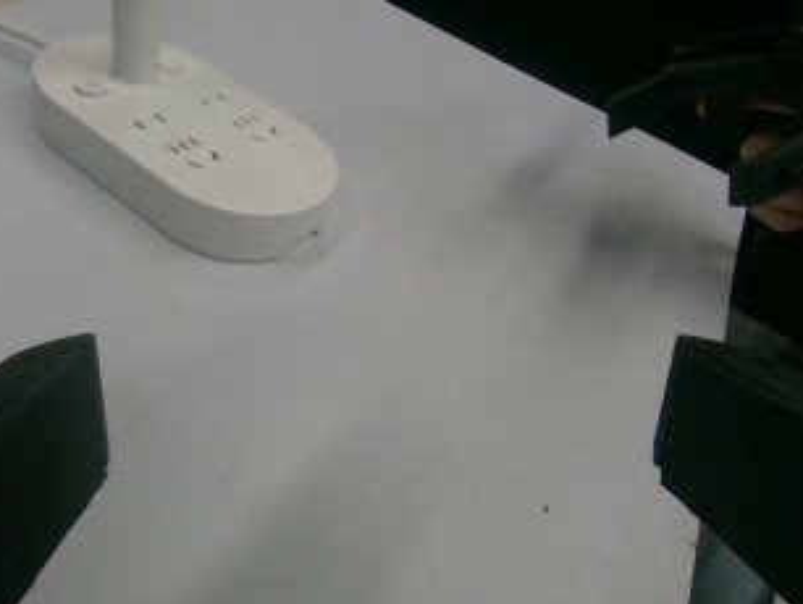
If the box drawn around the power strip is expanded until it covers the small button at (90, 87) too, which vertical edge of the box stays where it was, the left or right one? Answer: right
Which way, left or right in the camera view, would the small button at (90, 87) need to slide to close the horizontal gap with the power strip? Answer: right
